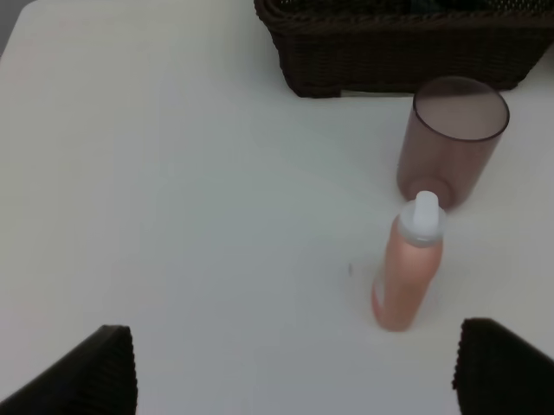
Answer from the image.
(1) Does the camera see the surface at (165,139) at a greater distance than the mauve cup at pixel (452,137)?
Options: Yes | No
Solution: Yes
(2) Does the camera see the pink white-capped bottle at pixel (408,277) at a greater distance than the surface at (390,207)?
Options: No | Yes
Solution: No
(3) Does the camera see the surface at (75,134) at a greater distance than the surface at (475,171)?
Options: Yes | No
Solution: Yes
